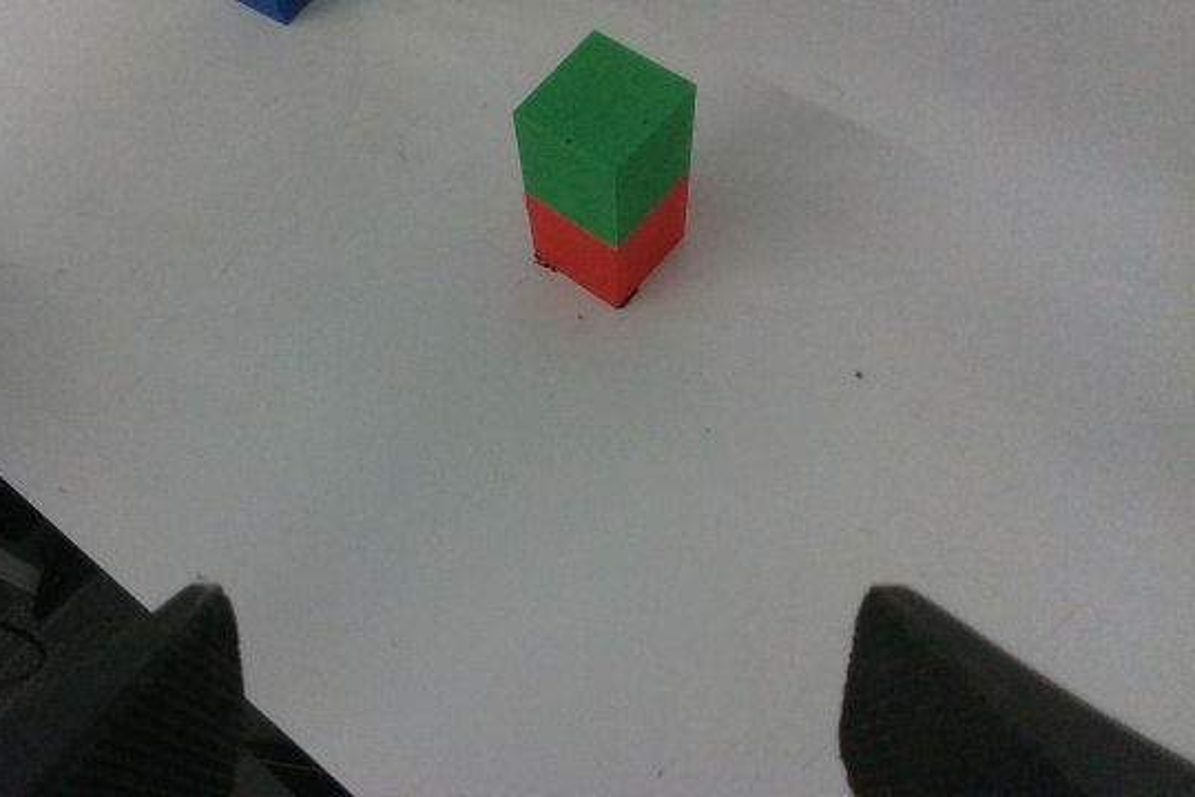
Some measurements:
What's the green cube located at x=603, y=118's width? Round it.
Best guess: 7cm.
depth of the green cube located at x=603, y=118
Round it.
I'd estimate 38cm.
